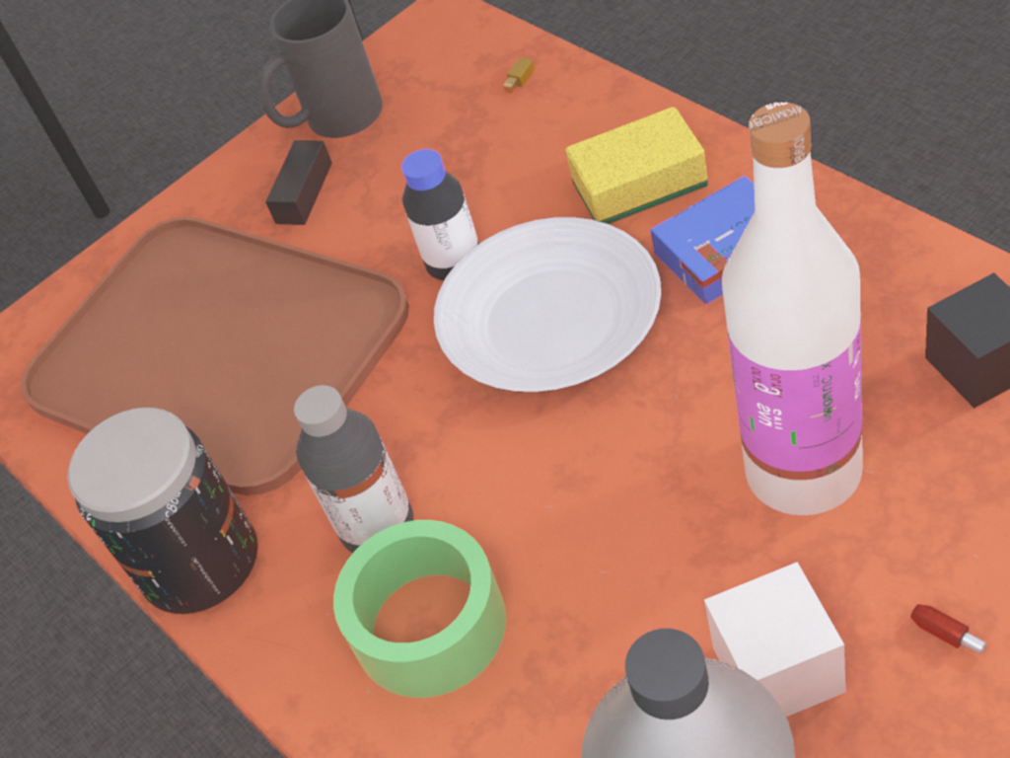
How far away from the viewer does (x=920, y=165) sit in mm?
2180

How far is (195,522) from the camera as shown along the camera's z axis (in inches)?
35.64

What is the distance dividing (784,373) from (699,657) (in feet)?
1.022

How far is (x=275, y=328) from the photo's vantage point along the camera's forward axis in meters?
1.118

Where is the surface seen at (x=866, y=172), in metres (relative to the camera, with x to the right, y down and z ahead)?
(0.554, -0.317, 2.194)

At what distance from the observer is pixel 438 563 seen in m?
0.936

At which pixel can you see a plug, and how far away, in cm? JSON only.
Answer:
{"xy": [946, 628], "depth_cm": 83.8}

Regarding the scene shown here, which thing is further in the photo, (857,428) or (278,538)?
(278,538)

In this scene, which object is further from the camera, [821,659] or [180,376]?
[180,376]

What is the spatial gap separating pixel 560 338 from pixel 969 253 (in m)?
0.300

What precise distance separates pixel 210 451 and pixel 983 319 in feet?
1.801

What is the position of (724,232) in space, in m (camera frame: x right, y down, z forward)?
(0.161, -0.108, 1.052)

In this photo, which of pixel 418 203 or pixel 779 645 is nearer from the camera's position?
pixel 779 645

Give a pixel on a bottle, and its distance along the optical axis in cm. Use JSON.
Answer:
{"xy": [794, 330], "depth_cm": 78.0}

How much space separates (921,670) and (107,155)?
2.089 metres

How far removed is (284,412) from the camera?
3.483 feet

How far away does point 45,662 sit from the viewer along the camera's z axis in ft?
6.339

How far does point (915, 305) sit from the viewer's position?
1009mm

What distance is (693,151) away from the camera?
1.096 metres
